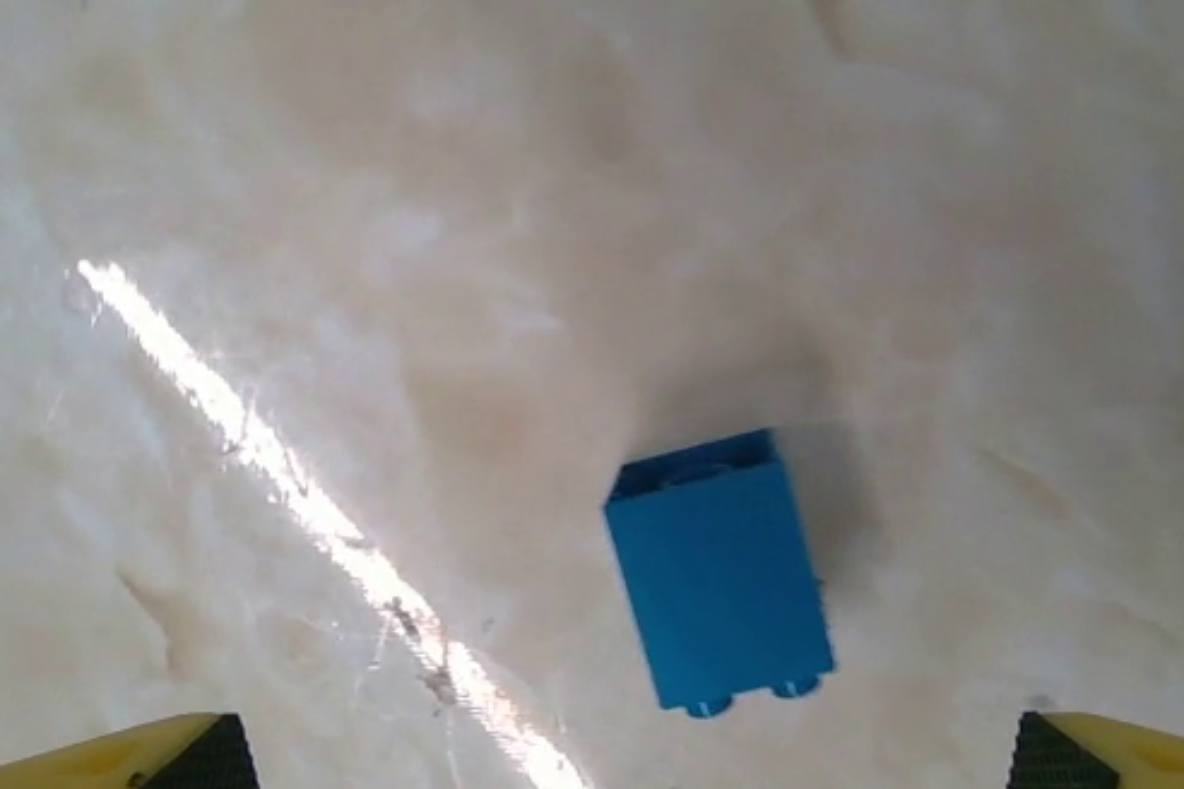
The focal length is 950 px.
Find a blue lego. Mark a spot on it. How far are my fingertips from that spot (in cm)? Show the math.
Where the fingertips would meet: at (637, 762), depth ≈ 9.3 cm
Blue lego: at (703, 515), depth ≈ 15.9 cm
Forward = object depth - fingertip depth = 15.9 - 9.3 = 6.6 cm
Right of the fingertips ≈ 1.2 cm
Down from the fingertips ≈ -1.7 cm
Straight-line distance = √(forward² + right² + down²) = √(6.6² + 1.2² + (-1.7)²) = 6.9 cm
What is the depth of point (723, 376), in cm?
18.6
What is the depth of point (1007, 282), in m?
0.18
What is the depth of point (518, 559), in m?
0.20
